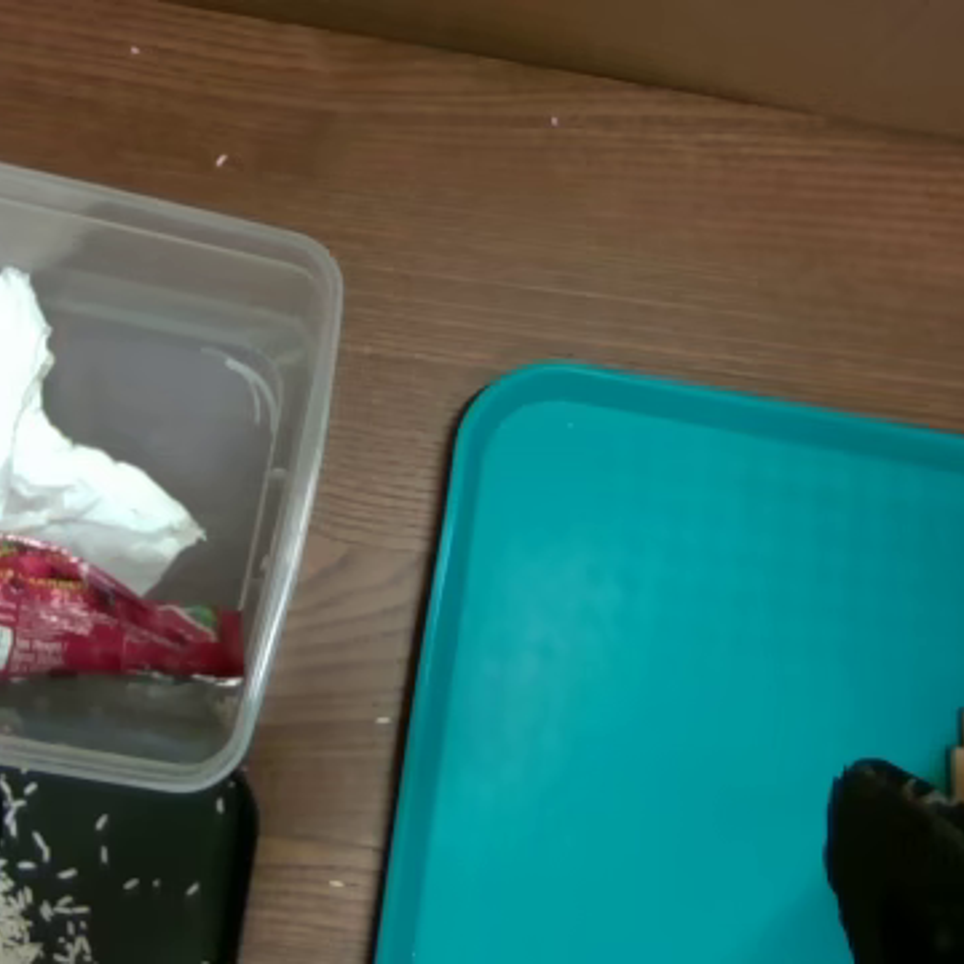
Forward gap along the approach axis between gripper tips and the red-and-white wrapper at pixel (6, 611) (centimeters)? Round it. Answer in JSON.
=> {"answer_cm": 20}
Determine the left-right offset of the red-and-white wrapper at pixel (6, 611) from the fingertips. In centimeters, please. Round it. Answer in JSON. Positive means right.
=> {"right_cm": -15}
